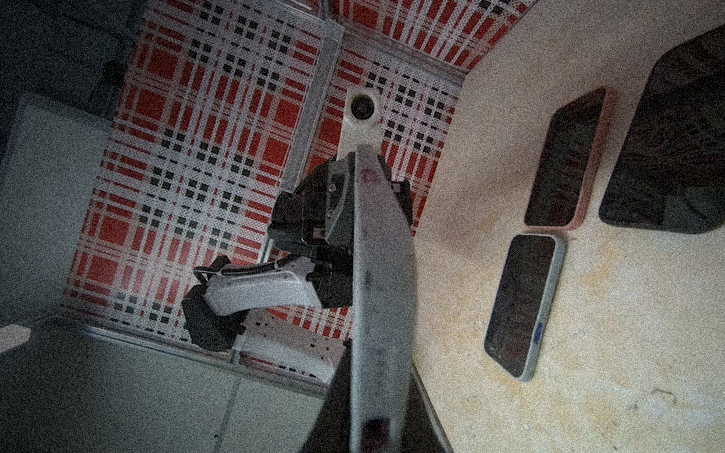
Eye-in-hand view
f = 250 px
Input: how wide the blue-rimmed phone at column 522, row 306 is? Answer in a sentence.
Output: Measured across, the blue-rimmed phone at column 522, row 306 comes to 66 mm.
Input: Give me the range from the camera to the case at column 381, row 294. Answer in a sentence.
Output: The camera sees the case at column 381, row 294 at a depth of 53 mm.
